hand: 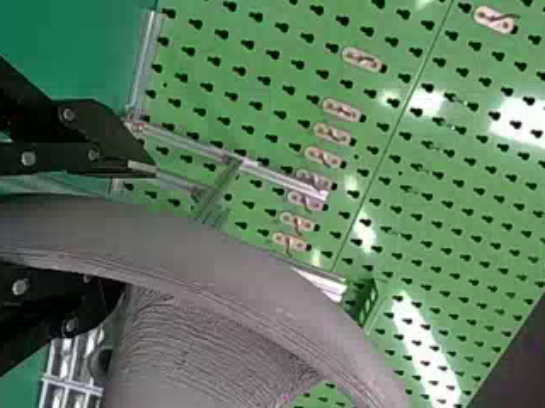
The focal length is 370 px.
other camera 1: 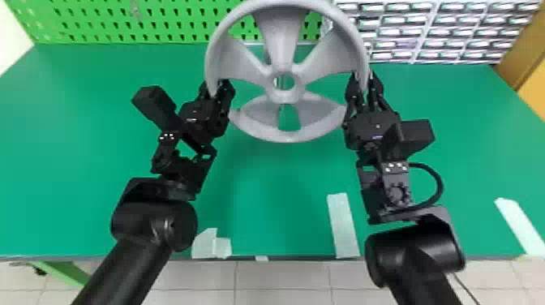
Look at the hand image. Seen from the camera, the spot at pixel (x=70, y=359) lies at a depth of seventy-five centimetres.
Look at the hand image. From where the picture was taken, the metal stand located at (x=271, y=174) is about seventy-five centimetres away.
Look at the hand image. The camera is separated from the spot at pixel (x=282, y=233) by eighty-one centimetres.
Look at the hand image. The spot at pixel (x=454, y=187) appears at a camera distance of seventy-five centimetres.
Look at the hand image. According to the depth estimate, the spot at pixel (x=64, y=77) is fifty-one centimetres from the camera.
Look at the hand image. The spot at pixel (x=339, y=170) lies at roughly seventy-six centimetres from the camera.
